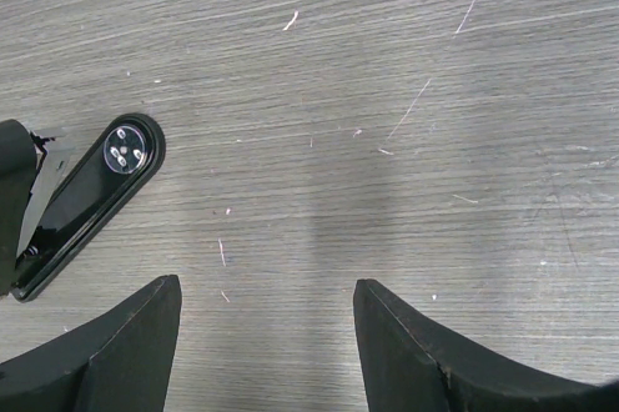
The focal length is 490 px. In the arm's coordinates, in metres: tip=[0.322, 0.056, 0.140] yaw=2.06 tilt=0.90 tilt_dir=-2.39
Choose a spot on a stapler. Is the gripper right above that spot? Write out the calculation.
Stapler: pixel (25, 227)
Spot straight below the gripper: (340, 258)
Error right in the image ≈ -0.169 m
Error up in the image ≈ 0.017 m
Image right, in the arm's axes = (cos(yaw), sin(yaw)) = (cos(2.06), sin(2.06)) = (-0.470, 0.883)
Image up, in the arm's axes = (-sin(yaw), cos(yaw)) = (-0.883, -0.470)
Move = error right · image right + error up · image up = -0.169 · (-0.470, 0.883) + 0.017 · (-0.883, -0.470) = (0.064, -0.157) m
Goal = tip + move = (0.322, 0.056) + (0.064, -0.157) = (0.386, -0.101) m
Length of the move = √(0.064² + (-0.157)²) = 0.170 m
Lined up (within 0.02 m)? 0.170 ≥ 0.02, so no
